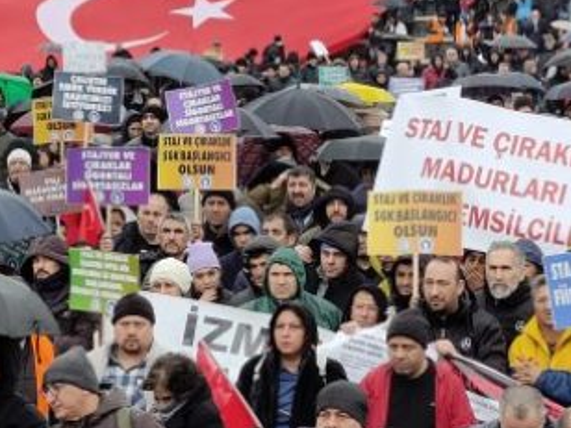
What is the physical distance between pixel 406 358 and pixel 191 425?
2.77 feet

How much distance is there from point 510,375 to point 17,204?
3856mm

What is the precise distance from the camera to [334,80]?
902 inches

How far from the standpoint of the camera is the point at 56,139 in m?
16.5

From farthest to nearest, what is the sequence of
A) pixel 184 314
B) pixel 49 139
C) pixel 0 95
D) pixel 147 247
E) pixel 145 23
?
pixel 145 23 > pixel 0 95 > pixel 49 139 > pixel 147 247 > pixel 184 314

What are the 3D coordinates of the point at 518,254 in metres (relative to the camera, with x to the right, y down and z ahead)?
(1.01, 0.18, 9.88)

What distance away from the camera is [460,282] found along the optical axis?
9570 millimetres

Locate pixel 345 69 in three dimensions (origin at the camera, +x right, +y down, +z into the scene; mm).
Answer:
(626, -1502, 23670)

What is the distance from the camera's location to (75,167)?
13.2 meters

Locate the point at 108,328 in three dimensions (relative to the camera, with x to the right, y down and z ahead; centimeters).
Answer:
(-73, 47, 937)

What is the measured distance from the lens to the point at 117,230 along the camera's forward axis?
13692 mm

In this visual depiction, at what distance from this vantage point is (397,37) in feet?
98.3

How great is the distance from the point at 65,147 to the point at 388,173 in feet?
16.6

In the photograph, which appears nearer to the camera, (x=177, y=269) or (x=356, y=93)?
(x=177, y=269)

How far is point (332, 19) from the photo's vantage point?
3010cm

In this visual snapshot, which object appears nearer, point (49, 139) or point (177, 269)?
point (177, 269)

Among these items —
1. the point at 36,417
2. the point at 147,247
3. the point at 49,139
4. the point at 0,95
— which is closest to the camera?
the point at 36,417

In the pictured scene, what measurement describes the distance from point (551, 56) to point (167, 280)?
1662cm

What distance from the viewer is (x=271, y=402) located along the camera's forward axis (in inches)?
345

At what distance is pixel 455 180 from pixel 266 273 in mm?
1387

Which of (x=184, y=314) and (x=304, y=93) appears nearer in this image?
(x=184, y=314)

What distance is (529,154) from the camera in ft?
37.7

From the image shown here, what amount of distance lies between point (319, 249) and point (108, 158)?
1.92 metres
